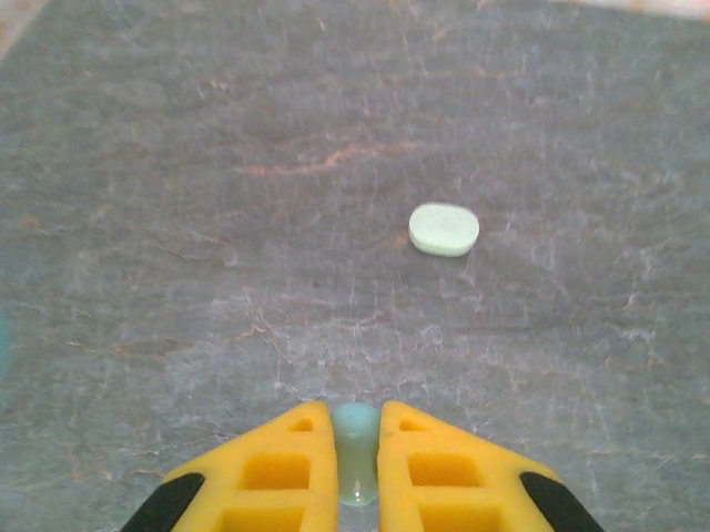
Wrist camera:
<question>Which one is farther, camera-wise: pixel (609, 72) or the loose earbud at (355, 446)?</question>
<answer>pixel (609, 72)</answer>
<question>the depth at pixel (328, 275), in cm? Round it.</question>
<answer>around 39 cm</answer>
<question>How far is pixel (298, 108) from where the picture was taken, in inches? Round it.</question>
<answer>around 18 in</answer>
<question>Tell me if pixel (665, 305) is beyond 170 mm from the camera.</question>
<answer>yes</answer>
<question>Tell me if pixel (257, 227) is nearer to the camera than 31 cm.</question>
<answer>no</answer>
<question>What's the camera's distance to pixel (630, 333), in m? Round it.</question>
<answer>around 0.35 m</answer>
